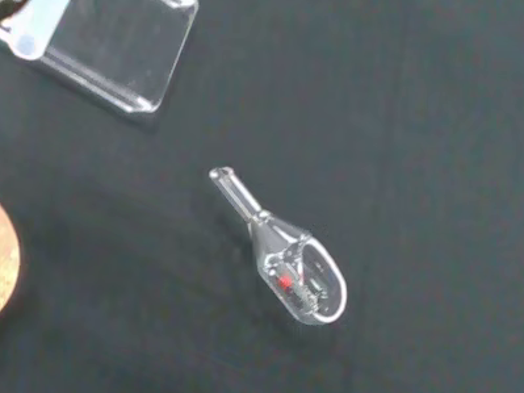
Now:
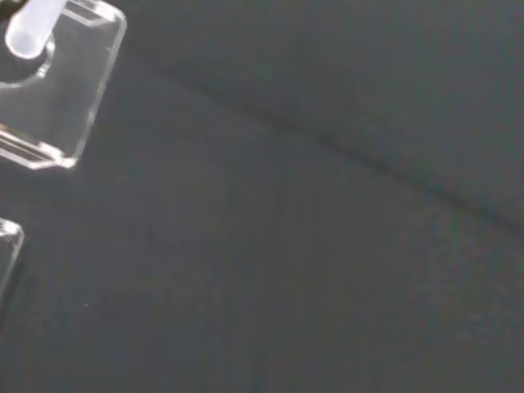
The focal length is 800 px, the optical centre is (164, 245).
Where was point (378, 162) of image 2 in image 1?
[488, 10]
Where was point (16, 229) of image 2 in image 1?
[191, 1]
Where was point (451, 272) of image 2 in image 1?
out of view
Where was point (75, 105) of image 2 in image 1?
out of view
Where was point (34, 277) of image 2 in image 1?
[204, 47]
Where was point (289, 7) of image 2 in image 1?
out of view
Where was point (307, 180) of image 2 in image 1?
[428, 13]
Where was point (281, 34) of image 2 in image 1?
out of view
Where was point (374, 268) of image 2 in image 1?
[482, 96]
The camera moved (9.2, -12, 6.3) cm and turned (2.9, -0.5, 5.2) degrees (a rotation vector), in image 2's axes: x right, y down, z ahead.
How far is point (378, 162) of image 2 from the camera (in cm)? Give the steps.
Same point in image 1: (488, 10)
Lens distortion: small
Without the rotation = (488, 10) rotated by (-2.9, 0.5, -5.2) degrees = (471, 24)
Disparity in y = 24 − 162 = -138 px
Pixels from centre = 24 − 245 = -221 px
Depth = (focal length × move down − pixels from centre × move ahead) ÷ disparity = (800 × (-12) − (-221) × 6.3) ÷ (-138) = (-9600 − (-1392.3)) ÷ (-138) = -8207.7 ÷ (-138) = 59.5 cm
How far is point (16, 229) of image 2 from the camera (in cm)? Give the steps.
Same point in image 1: (191, 1)
Lens distortion: small
Without the rotation = (191, 1) rotated by (-2.9, 0.5, -5.2) degrees = (177, 43)
Disparity in y = 43 − 229 = -186 px
Pixels from centre = 43 − 245 = -202 px
Depth = (focal length × move down − pixels from centre × move ahead) ÷ disparity = (800 × (-12) − (-202) × 6.3) ÷ (-186) = (-9600 − (-1272.6)) ÷ (-186) = -8327.4 ÷ (-186) = 44.8 cm
